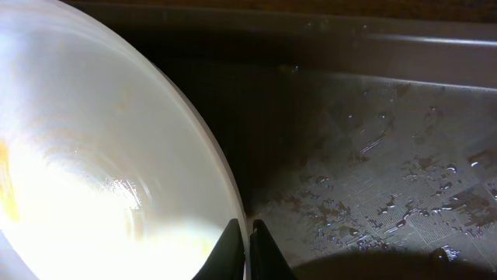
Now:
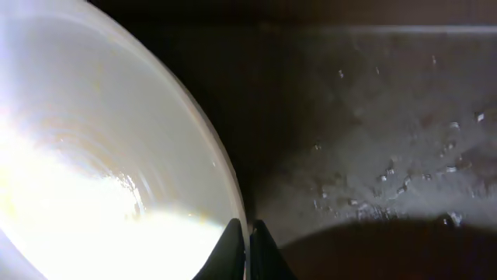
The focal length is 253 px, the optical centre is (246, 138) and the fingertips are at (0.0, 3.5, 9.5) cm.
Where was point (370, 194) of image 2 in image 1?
[371, 225]
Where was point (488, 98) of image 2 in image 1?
[481, 147]
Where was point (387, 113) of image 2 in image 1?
[390, 153]
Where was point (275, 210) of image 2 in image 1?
[280, 235]
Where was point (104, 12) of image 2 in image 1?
[129, 42]
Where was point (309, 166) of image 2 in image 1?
[315, 195]
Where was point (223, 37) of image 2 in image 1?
[243, 74]
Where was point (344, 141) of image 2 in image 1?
[349, 175]
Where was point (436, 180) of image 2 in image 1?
[433, 216]
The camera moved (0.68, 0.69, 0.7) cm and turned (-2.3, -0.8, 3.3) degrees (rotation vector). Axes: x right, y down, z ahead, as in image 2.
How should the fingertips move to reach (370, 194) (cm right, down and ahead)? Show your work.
Match in image 1: (371, 225)
Lens distortion: small
Corrected for the turn = (371, 225) rotated by (2.3, 0.8, -3.3) degrees = (378, 207)
Shift in y = 207 - 194 = 13 px
Pixels from centre = 207 - 138 = 69 px
Depth = (focal length * move down - pixels from centre * move ahead) / shift = (253 * 0.69 - 69 * 0.7) / 13 = (174.57 - 48.3) / 13 = 126.27 / 13 = 9.7 cm
Right of the camera = (x - centre x) * depth / focal length = (370 - 246) * 9.7 / 253 = 4.8 cm
Down from the camera = (y - centre y) * depth / focal length = (194 - 138) * 9.7 / 253 = 2.1 cm
Offset = (right, down, depth) - fingertips = (4.8, 2.1, 9.7) - (0.0, 3.5, 9.5) = (4.8, -1.4, 0.2) cm
Would the fingertips close on that exact spot? maybe
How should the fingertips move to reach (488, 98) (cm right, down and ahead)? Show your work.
Match in image 1: (481, 147)
Lens distortion: small
Corrected for the turn = (481, 147) rotated by (2.3, 0.8, -3.3) degrees = (488, 123)
Shift in y = 123 - 98 = 25 px
Pixels from centre = 123 - 138 = -15 px
Depth = (focal length * move down - pixels from centre * move ahead) / shift = (253 * 0.69 - (-15) * 0.7) / 25 = (174.57 - (-10.5)) / 25 = 185.07 / 25 = 7.4 cm
Right of the camera = (x - centre x) * depth / focal length = (488 - 246) * 7.4 / 253 = 7.1 cm
Down from the camera = (y - centre y) * depth / focal length = (98 - 138) * 7.4 / 253 = -1.2 cm
Offset = (right, down, depth) - fingertips = (7.1, -1.2, 7.4) - (0.0, 3.5, 9.5) = (7.1, -4.7, -2.1) cm
Would the fingertips close on that exact spot? no
